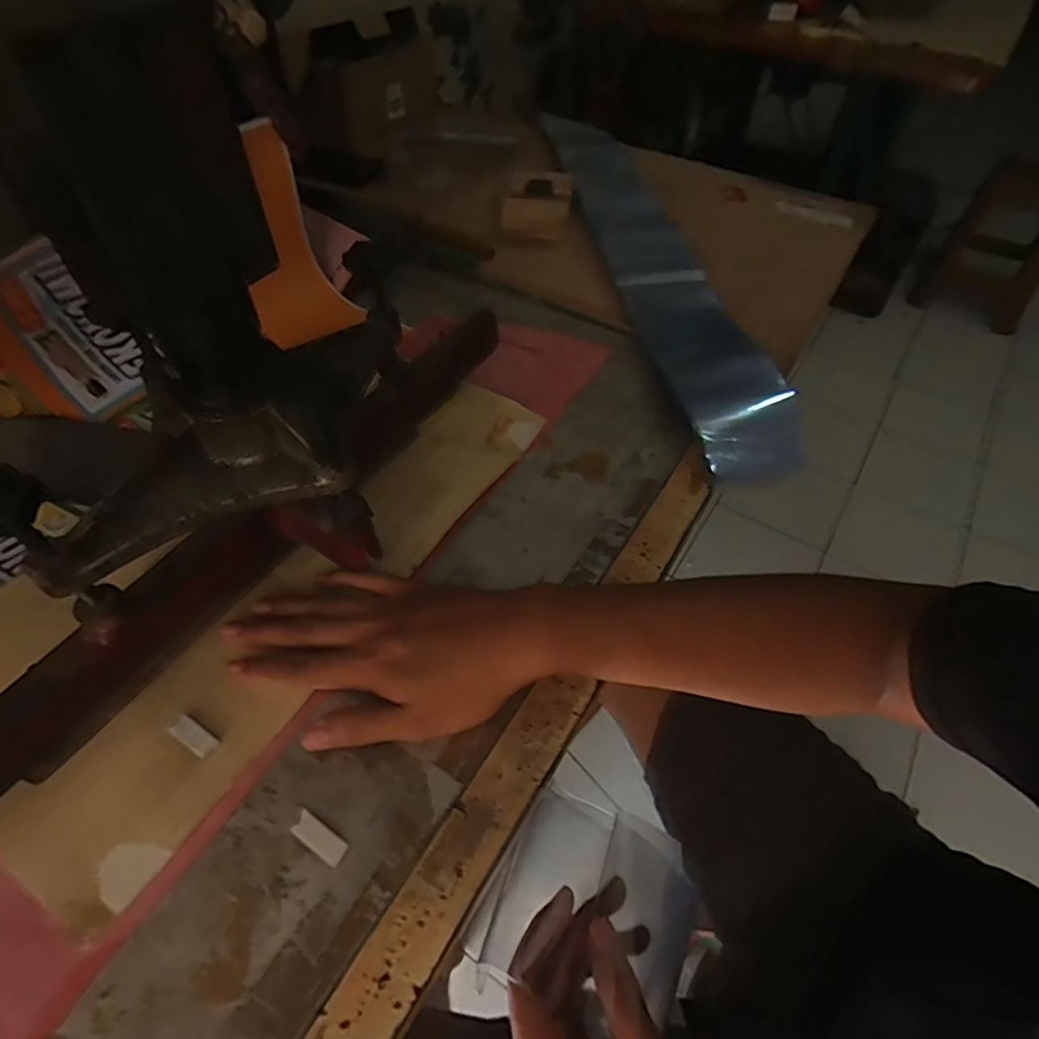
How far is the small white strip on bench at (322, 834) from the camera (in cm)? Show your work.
Edges: (297, 820), (342, 858)
Actual span ≈ 3.1 cm
Span in the image = √((342 - 297)² + (858 - 820)²) = 59 px
Focal length ≈ 600 px
Distance = focal length · actual span / span in the image = 600 · 3.1 / 59 = 31.5 cm
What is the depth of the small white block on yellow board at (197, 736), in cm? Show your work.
Edges: (175, 721), (213, 752)
Actual span ≈ 2.8 cm
Span in the image = √((213 - 175)² + (752 - 721)²) = 49 px
Distance = focal length · actual span / span in the image = 600 · 2.8 / 49 = 34.3 cm
